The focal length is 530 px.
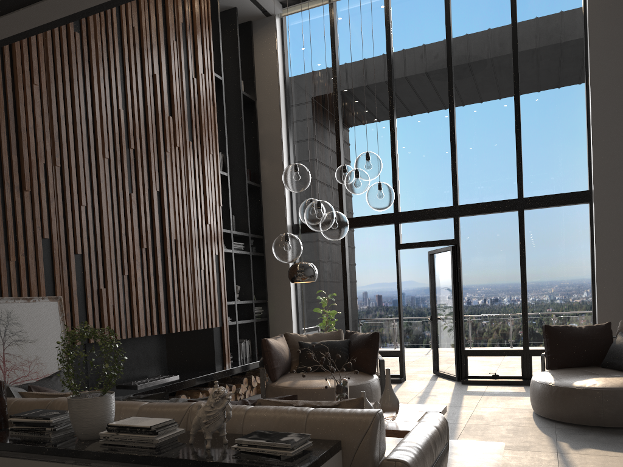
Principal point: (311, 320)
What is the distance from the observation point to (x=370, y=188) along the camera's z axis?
14.4 ft

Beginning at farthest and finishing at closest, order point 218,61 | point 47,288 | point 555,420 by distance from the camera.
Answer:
point 218,61 → point 555,420 → point 47,288

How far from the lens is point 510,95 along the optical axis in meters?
7.24

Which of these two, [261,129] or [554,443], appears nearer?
[554,443]

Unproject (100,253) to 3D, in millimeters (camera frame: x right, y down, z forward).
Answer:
(-2051, -645, 5181)

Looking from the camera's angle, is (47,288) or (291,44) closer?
(47,288)

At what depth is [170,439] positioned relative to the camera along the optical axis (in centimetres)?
242

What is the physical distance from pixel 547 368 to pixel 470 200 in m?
2.80

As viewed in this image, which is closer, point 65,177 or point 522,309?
point 65,177

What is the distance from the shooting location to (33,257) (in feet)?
14.7

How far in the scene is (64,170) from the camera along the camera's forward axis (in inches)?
189

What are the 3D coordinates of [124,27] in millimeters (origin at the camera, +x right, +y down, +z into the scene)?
(-1956, -3060, 5568)

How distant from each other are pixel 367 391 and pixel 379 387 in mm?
312

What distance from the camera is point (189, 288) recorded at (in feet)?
21.1

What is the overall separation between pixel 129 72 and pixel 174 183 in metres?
1.24

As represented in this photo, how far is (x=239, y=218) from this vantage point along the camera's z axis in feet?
26.9

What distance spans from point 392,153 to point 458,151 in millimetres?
942

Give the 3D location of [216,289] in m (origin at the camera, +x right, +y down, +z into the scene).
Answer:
(-1.25, -0.41, 6.96)

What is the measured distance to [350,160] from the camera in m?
8.20

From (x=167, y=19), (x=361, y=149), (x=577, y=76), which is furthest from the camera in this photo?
(x=361, y=149)

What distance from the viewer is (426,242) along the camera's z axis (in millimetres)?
7706

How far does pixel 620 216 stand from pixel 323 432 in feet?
19.5

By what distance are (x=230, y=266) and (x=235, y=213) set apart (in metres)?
1.01
